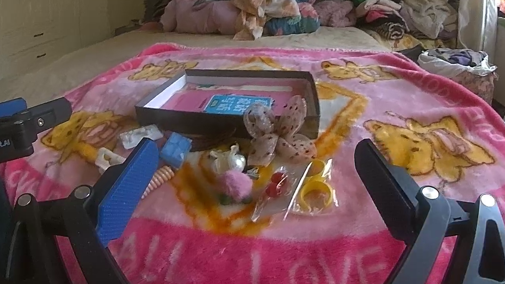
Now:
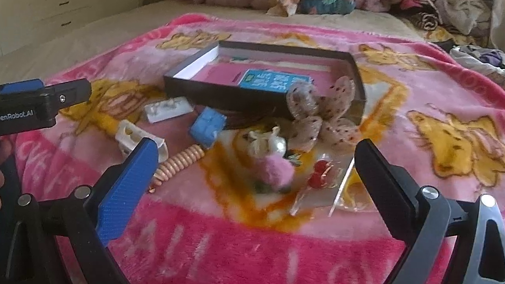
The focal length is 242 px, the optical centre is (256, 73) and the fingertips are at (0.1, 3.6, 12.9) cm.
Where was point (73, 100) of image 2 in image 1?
[53, 123]
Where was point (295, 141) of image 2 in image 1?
[254, 157]
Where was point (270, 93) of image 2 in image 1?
[232, 116]
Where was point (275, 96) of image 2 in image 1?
[237, 118]
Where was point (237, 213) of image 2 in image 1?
[205, 223]
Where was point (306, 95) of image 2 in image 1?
[260, 116]
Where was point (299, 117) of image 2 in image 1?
[256, 136]
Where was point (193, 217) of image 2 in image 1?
[167, 228]
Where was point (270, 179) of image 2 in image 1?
[230, 191]
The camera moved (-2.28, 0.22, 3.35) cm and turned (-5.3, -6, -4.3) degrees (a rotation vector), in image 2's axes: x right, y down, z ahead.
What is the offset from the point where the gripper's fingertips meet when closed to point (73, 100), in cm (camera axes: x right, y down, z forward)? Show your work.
Same point in image 1: (53, 123)
Lens distortion: too large to triangulate
Estimated depth: about 14.4 cm
Right of the camera: about -13.9 cm
Down from the camera: about 2.0 cm
Offset = (right, down, depth) - fingertips = (-13.9, 2.0, 14.4) - (0.1, 3.6, 12.9) = (-14.0, -1.6, 1.5) cm
If I closed now, would that point be between the fingertips? no
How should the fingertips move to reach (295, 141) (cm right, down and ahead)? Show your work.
Same point in image 1: (254, 157)
Lens distortion: too large to triangulate
Estimated depth: about 25.8 cm
Right of the camera: about 4.3 cm
Down from the camera: about 7.5 cm
Offset = (right, down, depth) - fingertips = (4.3, 7.5, 25.8) - (0.1, 3.6, 12.9) = (4.2, 3.9, 12.9) cm
If I closed now, would that point be between the fingertips? no
